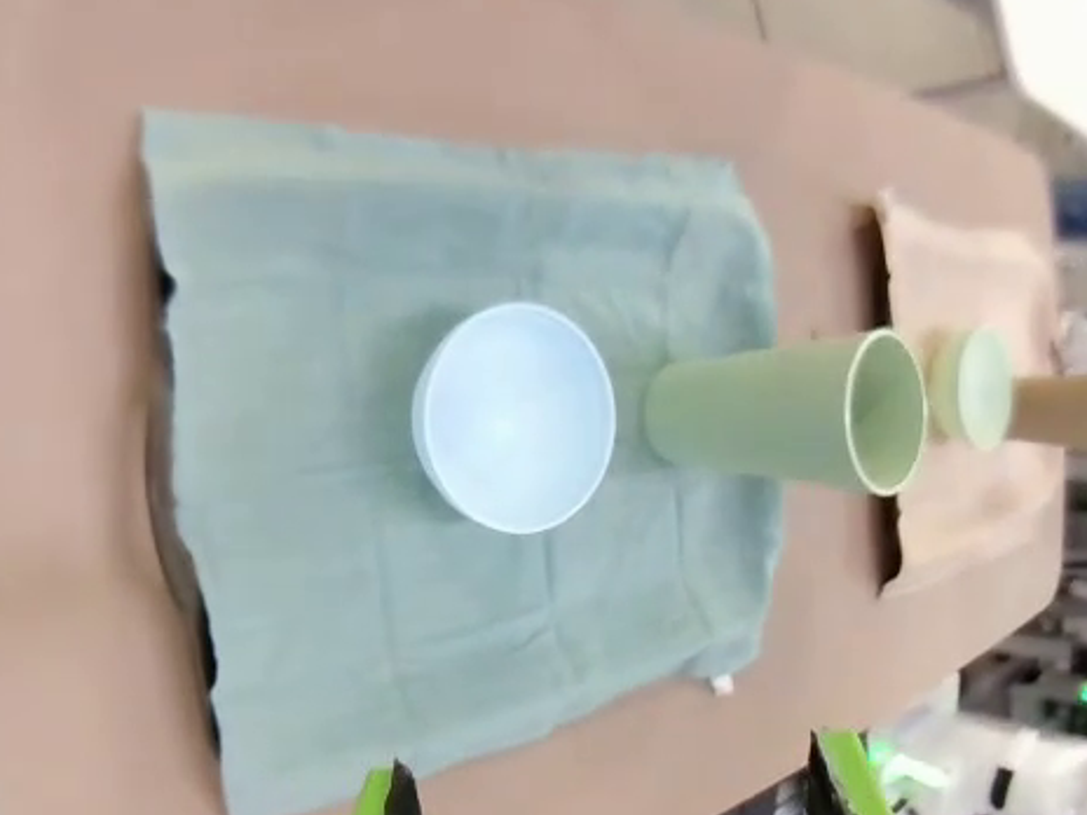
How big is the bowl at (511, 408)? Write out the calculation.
Physical size ≈ 12.0 cm
Opposite edges: (514, 303), (514, 532)
Size in pixels = 532 - 303 = 229 px
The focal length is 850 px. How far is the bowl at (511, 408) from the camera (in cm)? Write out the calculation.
Depth = focal length × physical size / size in pixels = 850 × 12.0 / 229 = 44.5 cm
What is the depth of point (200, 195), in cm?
36.7
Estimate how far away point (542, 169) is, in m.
0.508
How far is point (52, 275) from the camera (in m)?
0.327
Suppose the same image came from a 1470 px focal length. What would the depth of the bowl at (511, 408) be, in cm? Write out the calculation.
Depth = focal length × physical size / size in pixels = 1470 × 12.0 / 229 = 77.0 cm
